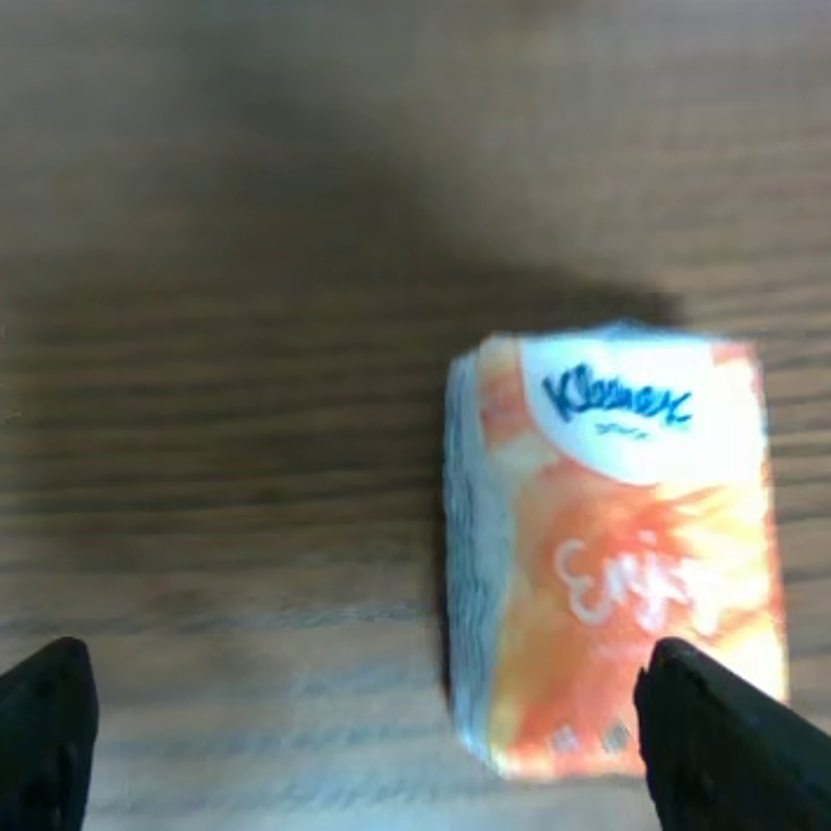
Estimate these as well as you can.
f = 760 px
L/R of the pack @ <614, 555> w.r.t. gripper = Right
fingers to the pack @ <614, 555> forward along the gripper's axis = 0.031 m
